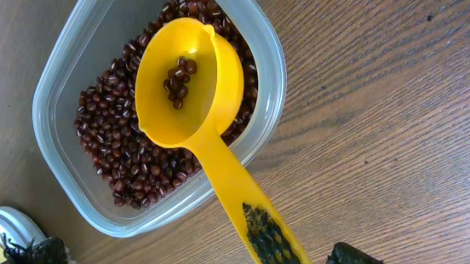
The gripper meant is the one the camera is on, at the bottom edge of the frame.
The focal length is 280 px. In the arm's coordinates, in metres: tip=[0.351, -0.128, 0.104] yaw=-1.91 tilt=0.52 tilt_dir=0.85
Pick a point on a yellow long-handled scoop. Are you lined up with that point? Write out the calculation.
Yellow long-handled scoop: at (260, 220)
Going straight down, the gripper lands at: (230, 220)
Error right in the picture ≈ 0.014 m
Error up in the picture ≈ 0.004 m
Picture right, in the arm's axes = (cos(yaw), sin(yaw)) = (cos(-1.91), sin(-1.91)) = (-0.333, -0.943)
Picture up, in the arm's axes = (-sin(yaw), cos(yaw)) = (0.943, -0.333)
Move = error right * picture right + error up * picture up = 0.014 * (-0.333, -0.943) + 0.004 * (0.943, -0.333) = (-0.001, -0.015) m
New position = tip + move = (0.351, -0.128) + (-0.001, -0.015) = (0.350, -0.143) m
Distance to move = sqrt((-0.001)^2 + (-0.015)^2) = 0.015 m
Lined up (within 0.02 m)? 0.015 < 0.02, so yes
